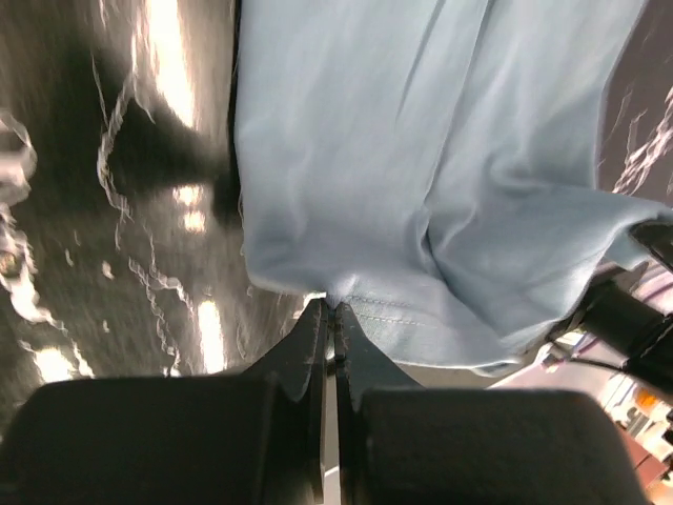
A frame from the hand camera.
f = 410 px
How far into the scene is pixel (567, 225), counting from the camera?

0.219 metres

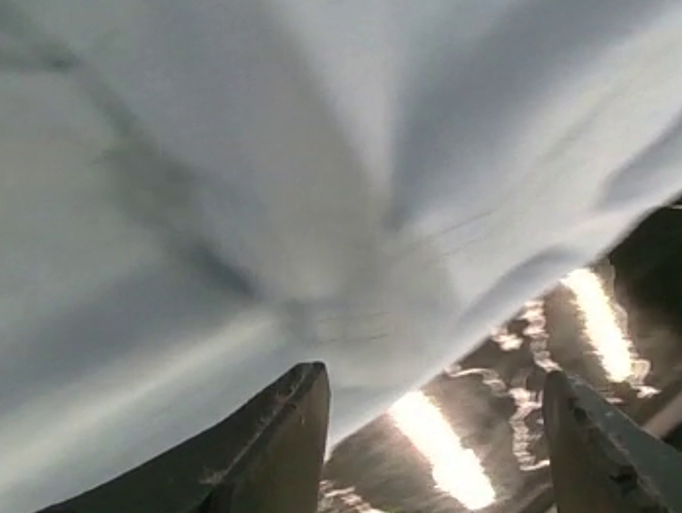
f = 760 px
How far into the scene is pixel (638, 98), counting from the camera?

0.174 metres

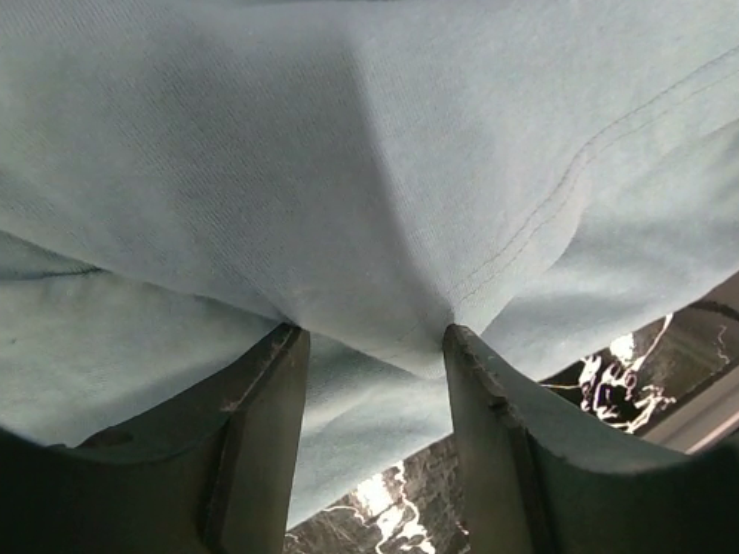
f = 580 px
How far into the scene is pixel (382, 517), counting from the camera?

0.202 metres

